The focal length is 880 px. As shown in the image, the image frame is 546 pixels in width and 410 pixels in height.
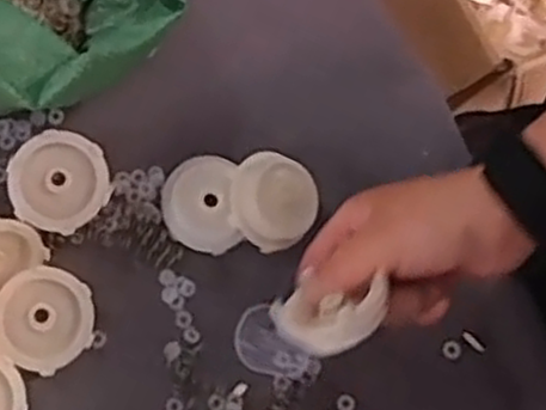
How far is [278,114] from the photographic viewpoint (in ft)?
1.71

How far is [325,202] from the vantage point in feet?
1.70

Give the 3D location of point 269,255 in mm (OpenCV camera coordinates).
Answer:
(-3, 28, 508)

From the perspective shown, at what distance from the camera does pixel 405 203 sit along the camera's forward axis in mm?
423

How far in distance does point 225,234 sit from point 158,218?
41 mm

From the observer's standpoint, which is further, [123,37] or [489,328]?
[489,328]

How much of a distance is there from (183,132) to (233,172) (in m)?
0.04

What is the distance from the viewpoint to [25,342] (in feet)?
1.57

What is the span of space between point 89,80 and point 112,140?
9.8 centimetres

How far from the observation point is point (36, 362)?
47.5 centimetres

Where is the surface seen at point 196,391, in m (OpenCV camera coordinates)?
(-0.043, 0.102, 0.500)

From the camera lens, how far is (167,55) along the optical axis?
504 millimetres

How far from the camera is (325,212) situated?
51.3 centimetres

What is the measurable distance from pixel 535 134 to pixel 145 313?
232mm

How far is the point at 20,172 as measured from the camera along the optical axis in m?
0.48

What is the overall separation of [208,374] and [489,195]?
0.622 ft

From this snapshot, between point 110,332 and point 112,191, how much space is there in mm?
79

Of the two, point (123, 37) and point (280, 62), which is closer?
point (123, 37)

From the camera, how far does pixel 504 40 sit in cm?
117.5

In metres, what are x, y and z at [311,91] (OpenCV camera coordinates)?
(0.022, -0.068, 0.528)
